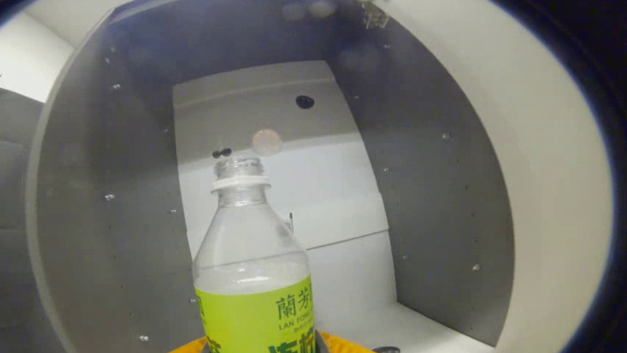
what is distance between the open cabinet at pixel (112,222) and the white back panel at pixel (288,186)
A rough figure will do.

Roughly 12 in.

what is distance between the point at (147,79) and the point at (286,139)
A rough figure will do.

Roughly 11 in.

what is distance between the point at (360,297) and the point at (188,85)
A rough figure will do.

Roughly 25 in.

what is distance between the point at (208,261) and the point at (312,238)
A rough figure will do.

Roughly 13 in.

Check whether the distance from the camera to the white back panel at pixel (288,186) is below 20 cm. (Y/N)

N.

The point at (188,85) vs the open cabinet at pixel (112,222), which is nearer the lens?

The open cabinet at pixel (112,222) is closer to the camera.

